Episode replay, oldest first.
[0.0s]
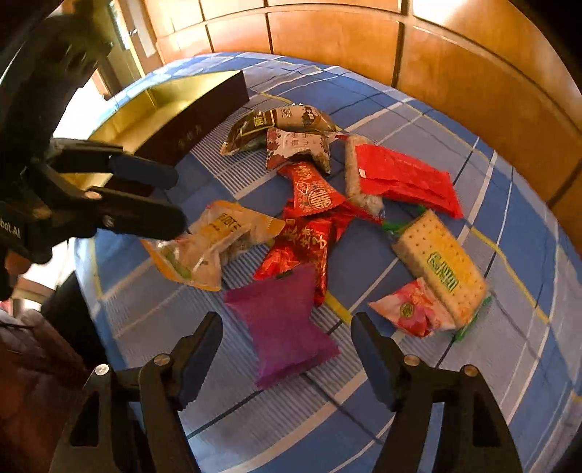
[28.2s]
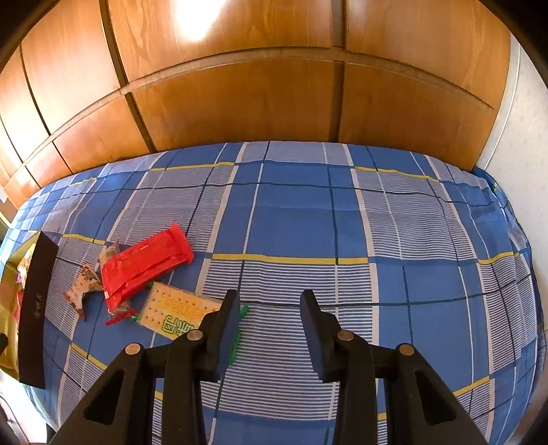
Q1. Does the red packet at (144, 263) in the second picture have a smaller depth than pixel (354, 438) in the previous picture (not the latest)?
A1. No

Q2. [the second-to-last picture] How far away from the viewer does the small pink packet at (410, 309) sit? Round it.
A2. Roughly 0.11m

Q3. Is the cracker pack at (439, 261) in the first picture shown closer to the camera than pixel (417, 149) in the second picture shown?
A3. Yes

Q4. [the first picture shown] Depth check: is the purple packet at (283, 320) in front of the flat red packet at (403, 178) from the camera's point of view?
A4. Yes

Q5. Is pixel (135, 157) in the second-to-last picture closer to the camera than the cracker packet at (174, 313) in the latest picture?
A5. Yes

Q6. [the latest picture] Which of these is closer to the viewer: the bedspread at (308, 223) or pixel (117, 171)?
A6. The bedspread at (308, 223)

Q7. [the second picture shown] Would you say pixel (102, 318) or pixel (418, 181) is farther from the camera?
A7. Pixel (418, 181)

